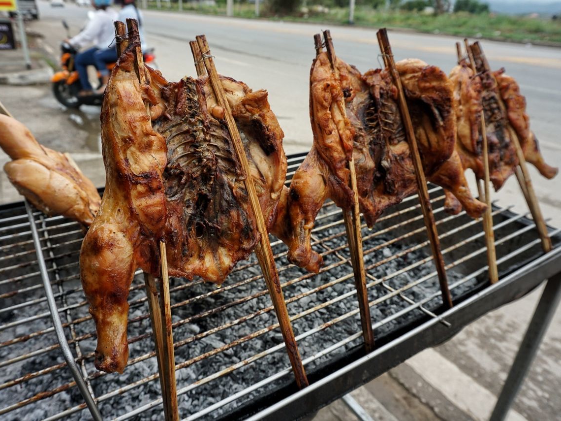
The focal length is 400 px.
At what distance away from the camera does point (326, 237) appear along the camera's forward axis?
3250 millimetres

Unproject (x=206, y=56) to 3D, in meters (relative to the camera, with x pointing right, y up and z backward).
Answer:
(-0.30, 0.63, -1.61)

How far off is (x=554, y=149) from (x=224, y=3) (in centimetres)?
4032

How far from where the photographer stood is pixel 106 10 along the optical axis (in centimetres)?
687

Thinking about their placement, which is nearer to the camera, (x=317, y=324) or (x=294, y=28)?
(x=317, y=324)

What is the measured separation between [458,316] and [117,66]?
209cm

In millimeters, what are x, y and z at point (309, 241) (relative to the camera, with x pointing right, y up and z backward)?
(145, -157, -2007)

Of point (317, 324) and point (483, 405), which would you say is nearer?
point (317, 324)

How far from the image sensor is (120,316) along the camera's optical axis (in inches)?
60.2

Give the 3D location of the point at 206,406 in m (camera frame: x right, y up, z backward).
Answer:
(-0.36, -0.95, -1.92)

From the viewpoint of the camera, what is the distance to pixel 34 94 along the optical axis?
9.17 m

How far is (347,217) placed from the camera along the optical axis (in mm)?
2003

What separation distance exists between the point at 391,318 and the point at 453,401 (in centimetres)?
158

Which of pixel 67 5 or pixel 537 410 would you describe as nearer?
pixel 537 410

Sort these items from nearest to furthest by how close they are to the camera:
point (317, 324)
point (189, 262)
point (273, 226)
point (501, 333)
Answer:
1. point (189, 262)
2. point (273, 226)
3. point (317, 324)
4. point (501, 333)

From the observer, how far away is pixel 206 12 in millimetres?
33725

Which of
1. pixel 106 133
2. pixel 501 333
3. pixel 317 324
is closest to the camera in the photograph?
pixel 106 133

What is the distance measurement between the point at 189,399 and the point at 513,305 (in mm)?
3497

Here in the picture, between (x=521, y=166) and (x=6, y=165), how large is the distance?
355cm

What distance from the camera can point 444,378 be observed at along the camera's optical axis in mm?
3313

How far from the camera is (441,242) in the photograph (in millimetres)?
3334

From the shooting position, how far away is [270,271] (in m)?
1.70

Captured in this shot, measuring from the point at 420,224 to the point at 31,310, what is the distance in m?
2.99
